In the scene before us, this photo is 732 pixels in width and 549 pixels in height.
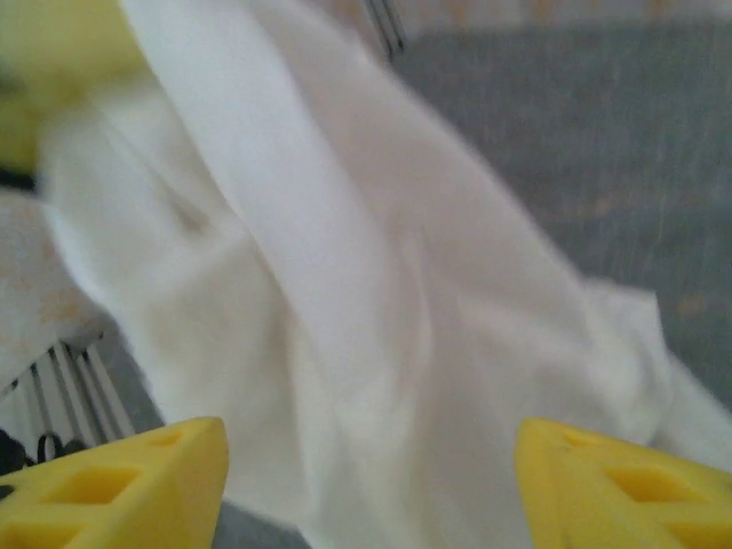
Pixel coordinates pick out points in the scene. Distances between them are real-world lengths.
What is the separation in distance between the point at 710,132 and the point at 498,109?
21.6cm

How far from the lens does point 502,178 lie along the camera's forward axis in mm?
447

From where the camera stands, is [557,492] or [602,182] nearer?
[557,492]

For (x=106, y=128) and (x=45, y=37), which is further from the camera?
(x=106, y=128)

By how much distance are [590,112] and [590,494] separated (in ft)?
1.560

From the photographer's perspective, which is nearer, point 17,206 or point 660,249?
point 660,249

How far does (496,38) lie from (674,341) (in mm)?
507

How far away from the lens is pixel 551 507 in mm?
77

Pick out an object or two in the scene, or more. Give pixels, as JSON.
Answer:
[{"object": "t-shirt", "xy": [344, 287]}]

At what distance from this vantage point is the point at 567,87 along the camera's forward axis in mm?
494

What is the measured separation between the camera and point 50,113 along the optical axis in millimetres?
106

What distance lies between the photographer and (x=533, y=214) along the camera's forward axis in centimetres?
40.3

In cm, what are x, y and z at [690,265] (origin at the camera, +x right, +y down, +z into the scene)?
(22.6, -0.3, 31.3)

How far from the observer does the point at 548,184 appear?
417 mm

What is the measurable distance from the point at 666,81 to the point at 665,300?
0.259m

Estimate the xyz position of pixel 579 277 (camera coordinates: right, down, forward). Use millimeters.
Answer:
(162, 5, 345)

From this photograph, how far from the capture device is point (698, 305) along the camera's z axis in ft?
0.967

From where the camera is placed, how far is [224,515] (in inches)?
13.77
